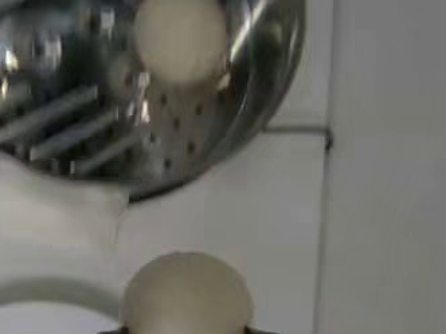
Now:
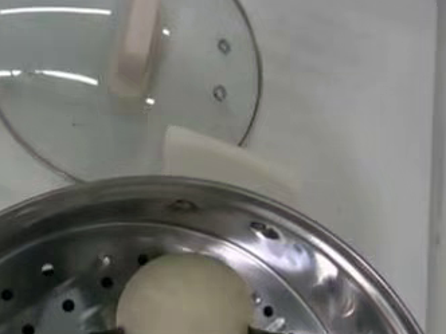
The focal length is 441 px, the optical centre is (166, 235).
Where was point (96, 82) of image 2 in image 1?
out of view
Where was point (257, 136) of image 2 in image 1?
out of view
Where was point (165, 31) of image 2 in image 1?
out of view
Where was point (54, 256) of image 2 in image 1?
out of view
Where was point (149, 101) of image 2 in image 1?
out of view
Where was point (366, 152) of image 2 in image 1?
out of view
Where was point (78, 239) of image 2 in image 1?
out of view
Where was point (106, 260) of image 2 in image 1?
out of view
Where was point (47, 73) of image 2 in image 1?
out of view
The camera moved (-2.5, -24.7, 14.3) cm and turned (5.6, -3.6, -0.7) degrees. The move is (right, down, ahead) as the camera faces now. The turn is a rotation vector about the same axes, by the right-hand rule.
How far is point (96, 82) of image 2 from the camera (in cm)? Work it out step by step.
Match in image 1: out of view, so can't triangulate
Depth by eye: about 42.7 cm
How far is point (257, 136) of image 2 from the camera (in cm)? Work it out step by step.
Match in image 1: out of view, so can't triangulate
Depth by eye: about 46.2 cm
